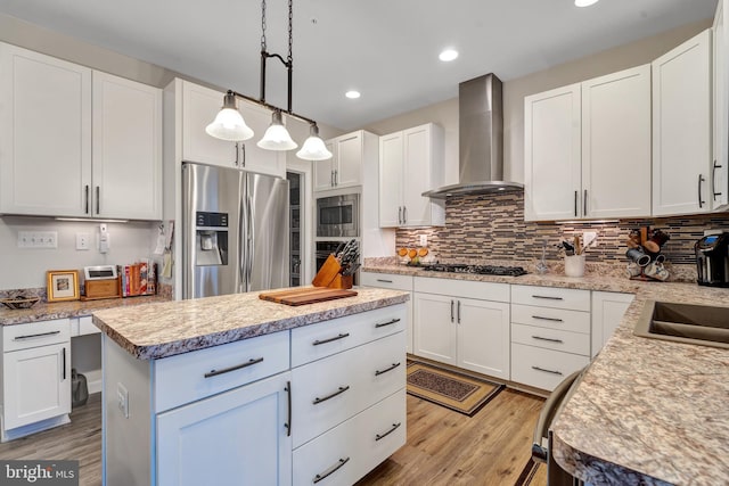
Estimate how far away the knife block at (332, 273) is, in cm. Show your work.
Opposite edges: (311, 281), (352, 281)
Physical size ≈ 23.2 cm
Apparent size = 352 - 311 = 41 px
Focal length ≈ 340 px
Distance from the camera = focal length * physical size / apparent size = 340 * 23.2 / 41 = 192.4 cm
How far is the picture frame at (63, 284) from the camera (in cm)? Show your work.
Opposite edges: (46, 287), (79, 287)
Physical size ≈ 25.2 cm
Apparent size = 79 - 46 = 33 px
Distance from the camera = focal length * physical size / apparent size = 340 * 25.2 / 33 = 259.6 cm
